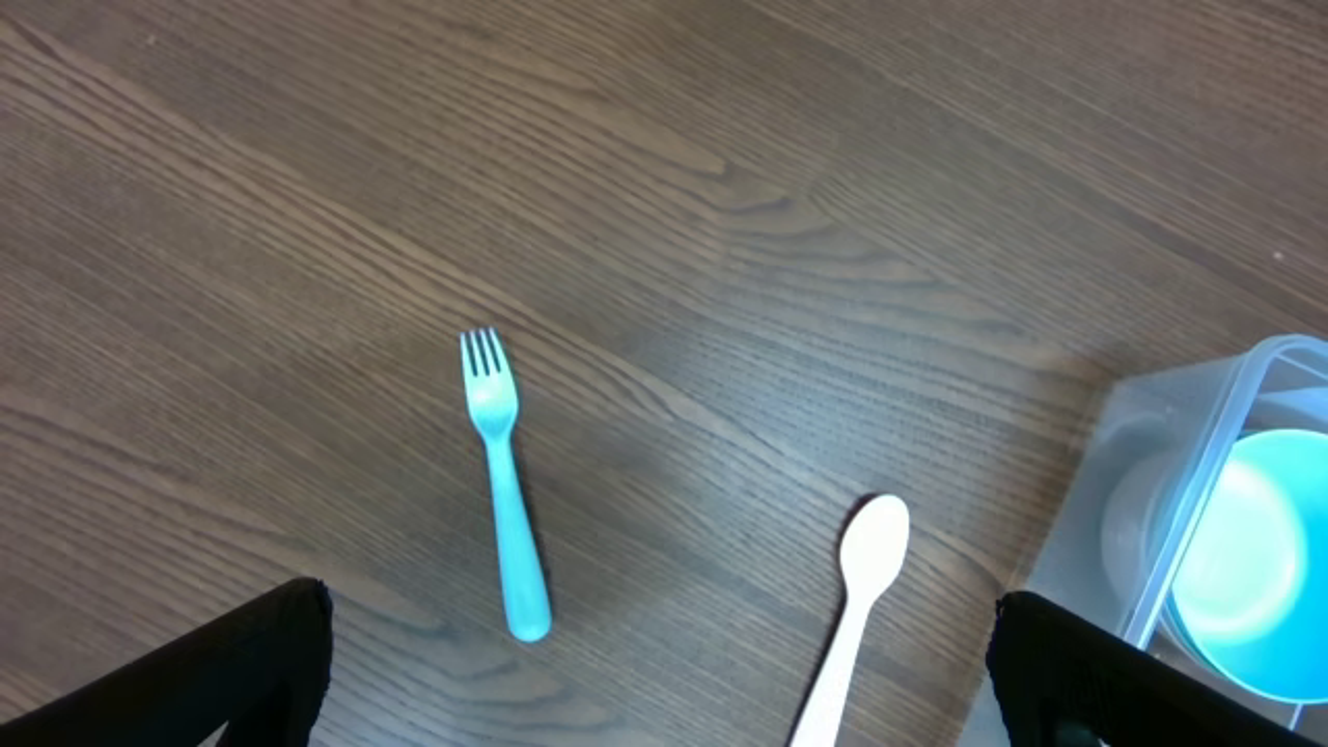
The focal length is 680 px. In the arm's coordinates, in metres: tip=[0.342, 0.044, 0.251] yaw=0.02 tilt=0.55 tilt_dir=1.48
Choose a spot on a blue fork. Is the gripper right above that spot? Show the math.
Blue fork: pixel (486, 372)
Where the gripper would land: (631, 485)
Error right in the image ≈ -0.075 m
Error up in the image ≈ 0.058 m
Image right, in the arm's axes = (cos(yaw), sin(yaw)) = (cos(0.02), sin(0.02)) = (1.000, 0.020)
Image up, in the arm's axes = (-sin(yaw), cos(yaw)) = (-0.020, 1.000)
Move = error right × image right + error up × image up = -0.075 × (1.000, 0.020) + 0.058 × (-0.020, 1.000) = (-0.076, 0.057) m
Goal = tip + move = (0.342, 0.044) + (-0.076, 0.057) = (0.266, 0.101) m
Distance to move = √((-0.076)² + 0.057²) = 0.095 m
Lined up (within 0.02 m)? 0.095 ≥ 0.02, so no
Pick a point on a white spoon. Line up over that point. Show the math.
White spoon: pixel (874, 542)
Where the gripper would land: (631, 485)
Error right in the image ≈ 0.125 m
Error up in the image ≈ -0.029 m
Image right, in the arm's axes = (cos(yaw), sin(yaw)) = (cos(0.02), sin(0.02)) = (1.000, 0.020)
Image up, in the arm's axes = (-sin(yaw), cos(yaw)) = (-0.020, 1.000)
Move = error right × image right + error up × image up = 0.125 × (1.000, 0.020) + (-0.029) × (-0.020, 1.000) = (0.126, -0.027) m
Goal = tip + move = (0.342, 0.044) + (0.126, -0.027) = (0.468, 0.017) m
Distance to move = √(0.126² + (-0.027)²) = 0.129 m
Lined up before the move (within 0.02 m)? 0.129 ≥ 0.02, so no
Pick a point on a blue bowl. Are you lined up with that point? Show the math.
Blue bowl: pixel (1248, 604)
Where the gripper would land: (631, 485)
Error right in the image ≈ 0.313 m
Error up in the image ≈ -0.058 m
Image right, in the arm's axes = (cos(yaw), sin(yaw)) = (cos(0.02), sin(0.02)) = (1.000, 0.020)
Image up, in the arm's axes = (-sin(yaw), cos(yaw)) = (-0.020, 1.000)
Move = error right × image right + error up × image up = 0.313 × (1.000, 0.020) + (-0.058) × (-0.020, 1.000) = (0.314, -0.052) m
Goal = tip + move = (0.342, 0.044) + (0.314, -0.052) = (0.656, -0.008) m
Distance to move = √(0.314² + (-0.052)²) = 0.318 m
Lined up (within 0.02 m)? 0.318 ≥ 0.02, so no
